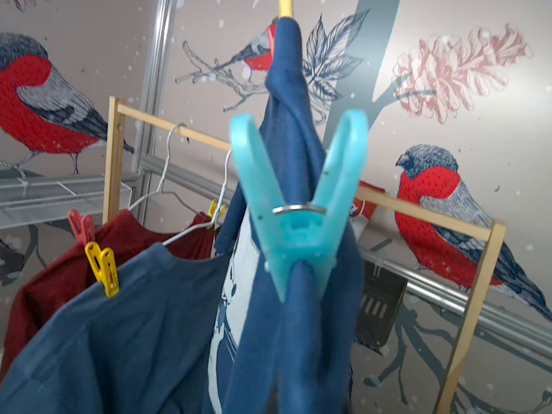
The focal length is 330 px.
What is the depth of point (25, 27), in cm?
67.1
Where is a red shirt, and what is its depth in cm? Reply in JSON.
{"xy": [66, 279], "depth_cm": 37.9}
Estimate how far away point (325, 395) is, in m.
0.075
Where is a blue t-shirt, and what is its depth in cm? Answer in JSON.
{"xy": [111, 362], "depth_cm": 38.7}
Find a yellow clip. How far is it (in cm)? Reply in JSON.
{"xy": [102, 258], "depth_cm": 33.5}
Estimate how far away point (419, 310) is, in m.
0.709
